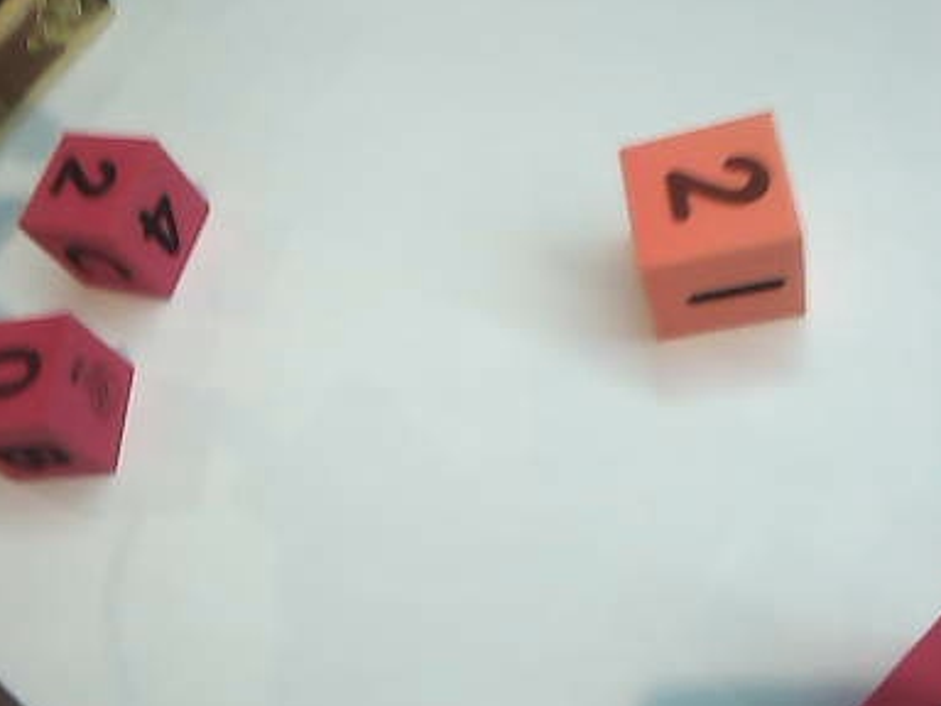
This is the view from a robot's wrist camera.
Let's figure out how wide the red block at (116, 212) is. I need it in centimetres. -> approximately 7.0 centimetres
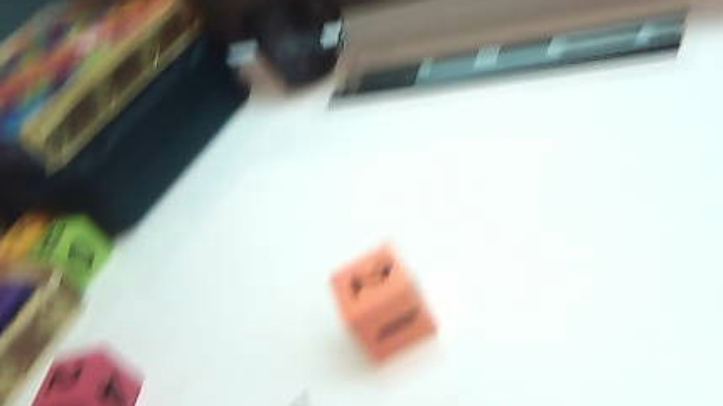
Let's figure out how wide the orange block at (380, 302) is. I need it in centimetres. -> approximately 5.0 centimetres
